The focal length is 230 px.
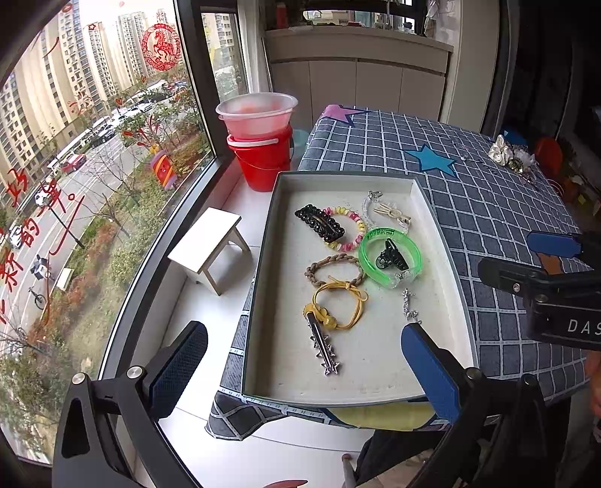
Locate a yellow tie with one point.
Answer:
(338, 306)

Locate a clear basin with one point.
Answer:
[258, 114]

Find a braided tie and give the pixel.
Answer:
(333, 268)

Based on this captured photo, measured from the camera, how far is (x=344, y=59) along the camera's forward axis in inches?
38.91

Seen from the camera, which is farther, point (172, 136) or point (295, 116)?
point (295, 116)

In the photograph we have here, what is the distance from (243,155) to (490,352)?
3.756ft

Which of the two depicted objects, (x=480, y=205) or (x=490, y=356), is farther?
(x=480, y=205)

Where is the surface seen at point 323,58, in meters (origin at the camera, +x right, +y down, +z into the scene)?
(0.123, -1.184, 1.006)

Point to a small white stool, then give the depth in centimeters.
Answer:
(210, 250), 76.4 centimeters

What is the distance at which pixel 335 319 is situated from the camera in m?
0.214

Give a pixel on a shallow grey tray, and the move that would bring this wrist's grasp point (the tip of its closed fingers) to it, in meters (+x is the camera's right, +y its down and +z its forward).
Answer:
(271, 240), offset (-0.037, -0.053, 0.133)

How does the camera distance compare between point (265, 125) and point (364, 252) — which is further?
point (265, 125)

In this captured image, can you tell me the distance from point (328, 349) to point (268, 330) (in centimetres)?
6.1

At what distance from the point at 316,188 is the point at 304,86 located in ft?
4.237

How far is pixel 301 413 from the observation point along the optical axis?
6.63 inches

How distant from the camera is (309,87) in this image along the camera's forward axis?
1.182 m

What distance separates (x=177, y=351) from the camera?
76mm

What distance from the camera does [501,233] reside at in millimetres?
275

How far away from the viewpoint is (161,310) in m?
0.771

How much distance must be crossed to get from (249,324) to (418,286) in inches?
7.16

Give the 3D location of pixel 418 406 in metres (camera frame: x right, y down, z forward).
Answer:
(0.105, 0.137, 0.160)

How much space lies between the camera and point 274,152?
1.023 metres

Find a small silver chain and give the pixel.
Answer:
[407, 311]
